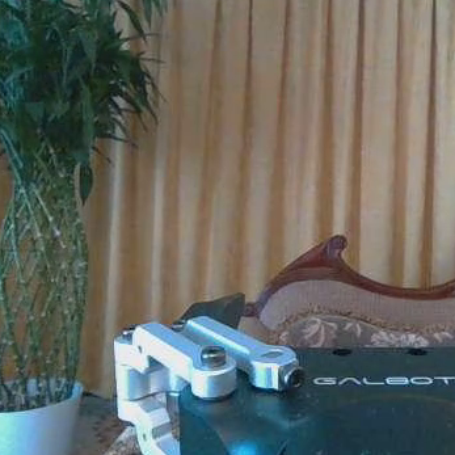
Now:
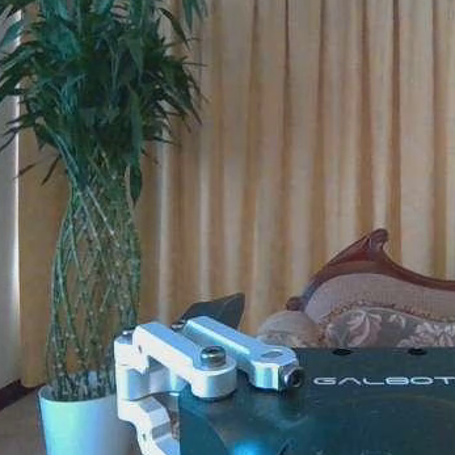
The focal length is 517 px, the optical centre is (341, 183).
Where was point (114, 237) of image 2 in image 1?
[60, 238]
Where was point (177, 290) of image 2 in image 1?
[127, 294]
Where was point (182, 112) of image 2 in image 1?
[138, 109]
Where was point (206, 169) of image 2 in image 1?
[162, 169]
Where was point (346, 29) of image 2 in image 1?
[311, 32]
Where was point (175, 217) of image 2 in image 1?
[127, 217]
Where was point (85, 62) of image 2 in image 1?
[34, 52]
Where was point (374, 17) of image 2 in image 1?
[339, 21]
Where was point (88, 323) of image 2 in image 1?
[28, 328]
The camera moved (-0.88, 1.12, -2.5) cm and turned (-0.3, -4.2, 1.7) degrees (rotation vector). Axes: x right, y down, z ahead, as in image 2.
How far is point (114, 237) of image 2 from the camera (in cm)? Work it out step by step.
Match in image 1: (60, 238)
Lens distortion: small
Without the rotation = (60, 238) rotated by (0.3, 4.2, -1.7) degrees = (109, 241)
Shift in x = 109 - 114 = -5 px, too small to triangulate
Estimated depth ≈ 184.2 cm
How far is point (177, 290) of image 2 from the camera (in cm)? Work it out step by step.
Match in image 1: (127, 294)
Lens distortion: small
Without the rotation = (127, 294) rotated by (0.3, 4.2, -1.7) degrees = (174, 294)
Shift in y = 294 - 290 = 4 px, too small to triangulate
Estimated depth ≈ 248.3 cm
